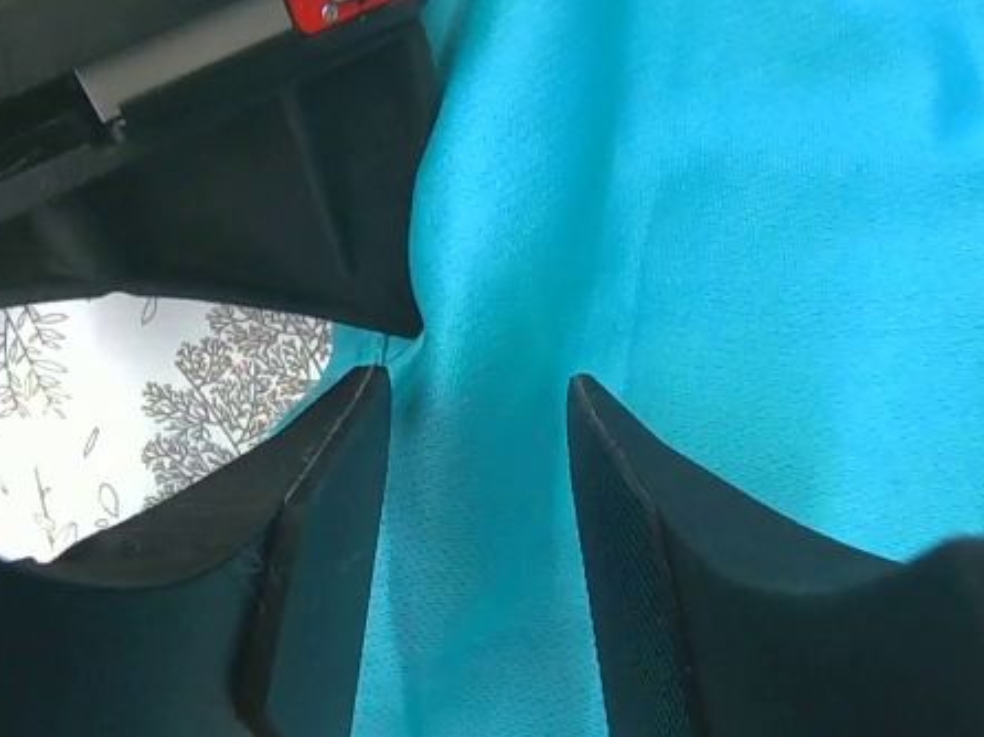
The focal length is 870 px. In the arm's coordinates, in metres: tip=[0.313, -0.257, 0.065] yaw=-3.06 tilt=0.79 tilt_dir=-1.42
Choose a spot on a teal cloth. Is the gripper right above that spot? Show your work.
Teal cloth: at (817, 155)
Going straight down, the gripper lands at: (479, 370)
Offset right in the picture: about 0.068 m
Offset up in the picture: about 0.043 m
Picture right, in the arm's axes = (cos(yaw), sin(yaw)) = (cos(-3.06), sin(-3.06)) = (-0.997, -0.082)
Picture up, in the arm's axes = (-sin(yaw), cos(yaw)) = (0.082, -0.997)
Move = offset right * picture right + offset up * picture up = 0.068 * (-0.997, -0.082) + 0.043 * (0.082, -0.997) = (-0.064, -0.048) m
Target = tip + move = (0.313, -0.257) + (-0.064, -0.048) = (0.249, -0.305) m
Distance to move = sqrt((-0.064)^2 + (-0.048)^2) = 0.080 m
Lined up (within 0.02 m)? 0.080 >= 0.02, so no
